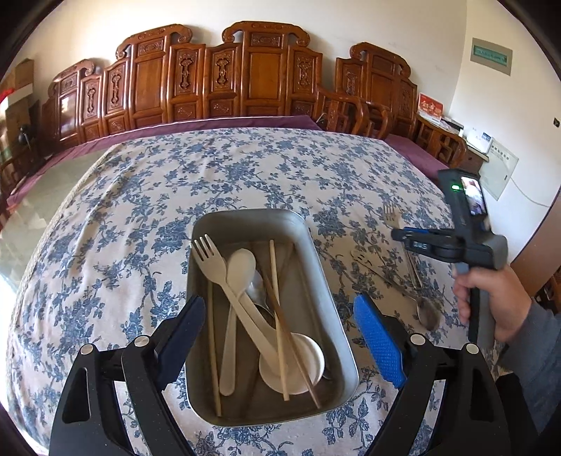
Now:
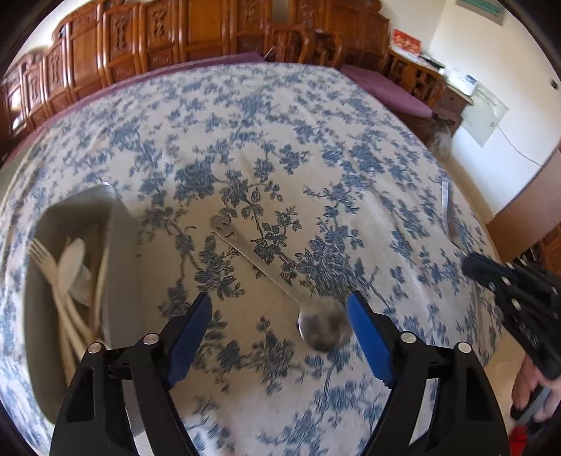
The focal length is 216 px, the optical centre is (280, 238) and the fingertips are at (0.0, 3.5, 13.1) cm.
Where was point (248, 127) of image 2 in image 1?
[350, 190]
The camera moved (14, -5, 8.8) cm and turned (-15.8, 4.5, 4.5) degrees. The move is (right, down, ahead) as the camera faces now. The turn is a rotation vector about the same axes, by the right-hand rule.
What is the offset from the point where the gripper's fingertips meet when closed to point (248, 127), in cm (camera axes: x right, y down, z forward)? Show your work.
In image 1: (350, 190)
Lens distortion: too large to triangulate
Estimated depth ≈ 28.1 cm
Right of the camera ≈ -4.6 cm
Down from the camera ≈ -16.0 cm
Offset = (right, down, depth) − fingertips = (-4.6, -16.0, 28.1) − (0.0, 3.5, 13.1) = (-4.6, -19.5, 15.0) cm
Would closing now pinch that exact spot? no
